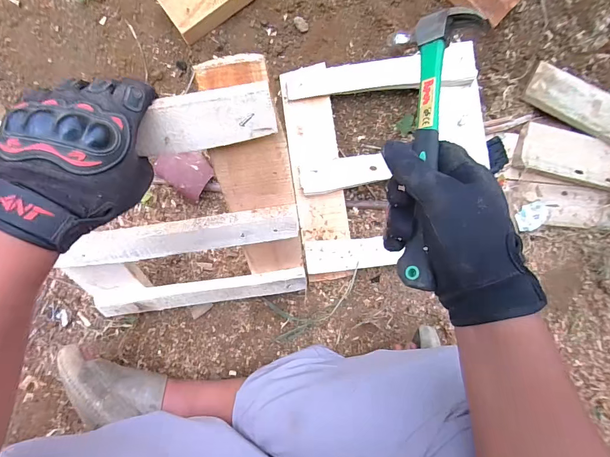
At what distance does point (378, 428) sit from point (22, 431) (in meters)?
0.578

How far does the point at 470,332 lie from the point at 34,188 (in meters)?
0.337

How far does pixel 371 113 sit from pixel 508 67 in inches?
11.65

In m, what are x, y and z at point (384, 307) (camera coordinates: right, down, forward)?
(0.146, 0.145, 0.588)

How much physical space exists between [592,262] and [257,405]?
26.10 inches

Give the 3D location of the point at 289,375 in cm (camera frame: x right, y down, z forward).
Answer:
(-2.1, 20.1, 43.8)

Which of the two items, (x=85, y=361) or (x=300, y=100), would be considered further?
(x=300, y=100)

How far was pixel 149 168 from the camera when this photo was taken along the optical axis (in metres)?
0.318

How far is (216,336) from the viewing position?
57.0 centimetres

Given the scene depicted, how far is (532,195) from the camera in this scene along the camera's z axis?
0.636 metres

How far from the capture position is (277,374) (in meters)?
0.449

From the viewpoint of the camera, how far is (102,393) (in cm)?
43.8

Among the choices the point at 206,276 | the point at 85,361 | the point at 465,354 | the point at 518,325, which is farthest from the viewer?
the point at 206,276

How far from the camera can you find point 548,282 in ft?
2.022

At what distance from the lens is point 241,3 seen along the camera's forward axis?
0.597 meters

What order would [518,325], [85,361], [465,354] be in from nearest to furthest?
[518,325] < [465,354] < [85,361]

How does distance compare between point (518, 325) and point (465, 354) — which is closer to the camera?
point (518, 325)

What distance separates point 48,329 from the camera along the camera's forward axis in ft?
1.886

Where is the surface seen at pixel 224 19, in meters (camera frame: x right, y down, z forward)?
(-0.151, -0.394, 0.605)

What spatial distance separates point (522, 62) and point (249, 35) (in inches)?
21.55

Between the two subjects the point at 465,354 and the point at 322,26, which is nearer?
the point at 465,354

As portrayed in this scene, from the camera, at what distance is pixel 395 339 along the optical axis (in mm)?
570

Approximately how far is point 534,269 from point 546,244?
6.1cm
